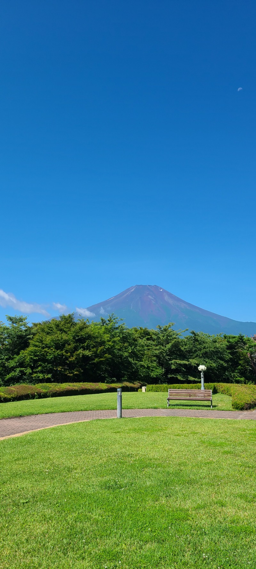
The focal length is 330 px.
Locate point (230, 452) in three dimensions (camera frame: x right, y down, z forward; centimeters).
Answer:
(194, 319, 623)

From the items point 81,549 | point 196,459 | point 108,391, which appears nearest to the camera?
point 81,549

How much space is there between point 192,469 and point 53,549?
8.96 ft

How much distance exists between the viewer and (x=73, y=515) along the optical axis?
367 centimetres

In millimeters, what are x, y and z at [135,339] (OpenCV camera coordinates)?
(990, 6890, 41438)

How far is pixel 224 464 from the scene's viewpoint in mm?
5469

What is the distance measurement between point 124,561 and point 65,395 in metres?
19.8

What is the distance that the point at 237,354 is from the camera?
4038 centimetres

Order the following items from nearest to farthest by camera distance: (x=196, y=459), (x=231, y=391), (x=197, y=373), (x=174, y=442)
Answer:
(x=196, y=459)
(x=174, y=442)
(x=231, y=391)
(x=197, y=373)

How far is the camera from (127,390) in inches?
1169

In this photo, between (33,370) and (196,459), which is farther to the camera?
(33,370)

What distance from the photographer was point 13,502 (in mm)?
4055

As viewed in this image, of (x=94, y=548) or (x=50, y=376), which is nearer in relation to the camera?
(x=94, y=548)

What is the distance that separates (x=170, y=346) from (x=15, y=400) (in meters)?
22.0

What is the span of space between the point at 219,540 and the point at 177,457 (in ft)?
8.63

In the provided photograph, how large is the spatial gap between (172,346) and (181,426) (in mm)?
29034

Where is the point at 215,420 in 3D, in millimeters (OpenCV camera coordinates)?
(2784, 4347, 10477)

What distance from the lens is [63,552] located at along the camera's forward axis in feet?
10.0

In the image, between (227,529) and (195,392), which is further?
(195,392)

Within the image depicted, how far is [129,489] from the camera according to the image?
4.40 m

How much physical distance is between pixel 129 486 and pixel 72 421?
276 inches

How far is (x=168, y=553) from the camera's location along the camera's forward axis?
3.03m

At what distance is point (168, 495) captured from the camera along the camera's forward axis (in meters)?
4.20
